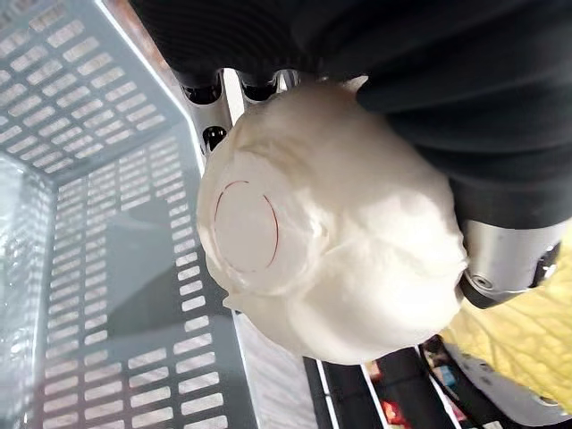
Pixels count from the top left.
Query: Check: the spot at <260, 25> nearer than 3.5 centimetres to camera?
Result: nope
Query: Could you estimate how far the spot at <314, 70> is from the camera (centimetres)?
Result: 7.5 centimetres
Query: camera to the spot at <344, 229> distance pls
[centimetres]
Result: 8.0 centimetres
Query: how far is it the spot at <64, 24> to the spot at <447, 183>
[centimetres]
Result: 30.3 centimetres
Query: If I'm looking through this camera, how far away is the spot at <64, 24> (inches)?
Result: 8.4 inches
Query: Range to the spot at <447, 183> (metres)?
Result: 0.077 metres
